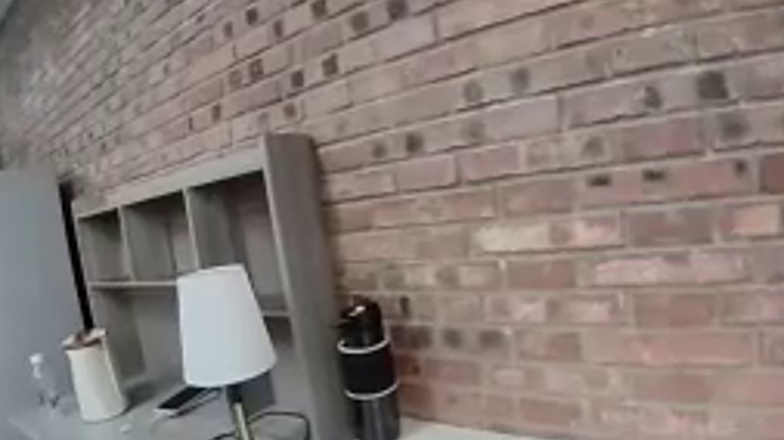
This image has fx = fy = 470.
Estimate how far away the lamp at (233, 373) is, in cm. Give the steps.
Real size ≈ 13.5 cm
Endpoints: (188, 383), (270, 366)
Size in pixels = sqrt((270 - 188)^2 + (383 - 366)^2) = 84 px
Depth = focal length * real size / size in pixels = 470 * 13.5 / 84 = 75.5 cm
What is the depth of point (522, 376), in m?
0.73
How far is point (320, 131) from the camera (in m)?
0.91
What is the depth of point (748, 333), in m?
0.50
